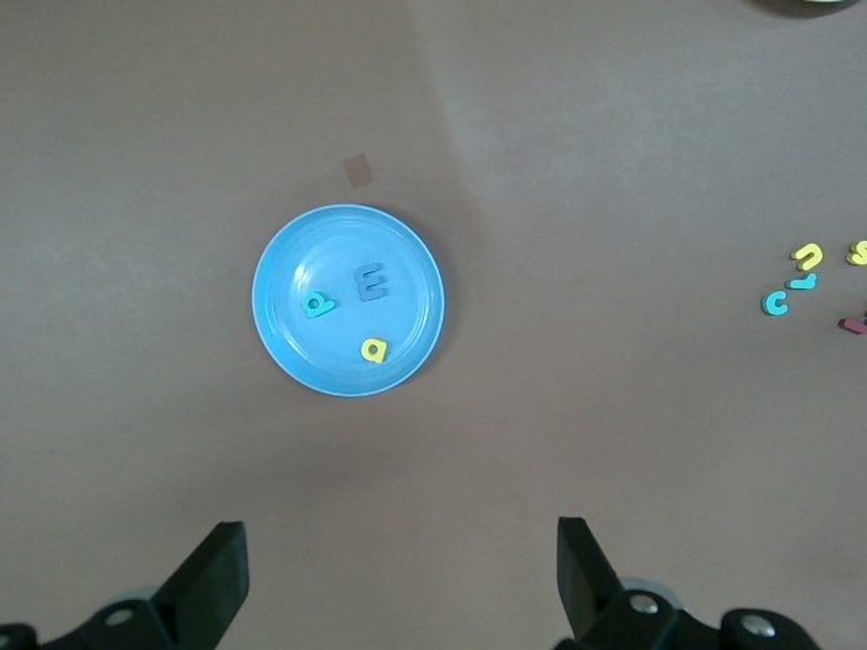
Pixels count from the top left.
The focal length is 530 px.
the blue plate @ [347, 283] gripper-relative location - 3.4 in left, 3.0 in up and 15.6 in forward
